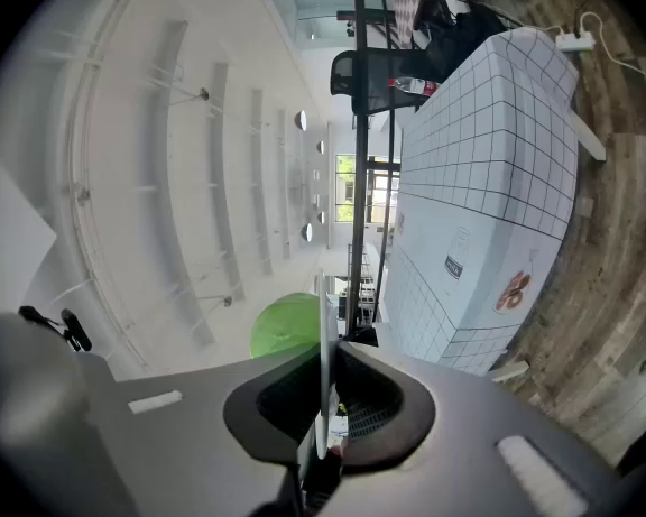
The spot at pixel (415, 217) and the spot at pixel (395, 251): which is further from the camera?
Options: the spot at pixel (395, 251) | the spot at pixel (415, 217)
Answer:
the spot at pixel (395, 251)
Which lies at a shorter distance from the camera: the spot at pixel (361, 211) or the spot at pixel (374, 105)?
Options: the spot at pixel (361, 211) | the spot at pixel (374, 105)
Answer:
the spot at pixel (374, 105)
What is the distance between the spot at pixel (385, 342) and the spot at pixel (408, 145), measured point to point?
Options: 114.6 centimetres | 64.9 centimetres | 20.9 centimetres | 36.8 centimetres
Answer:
114.6 centimetres
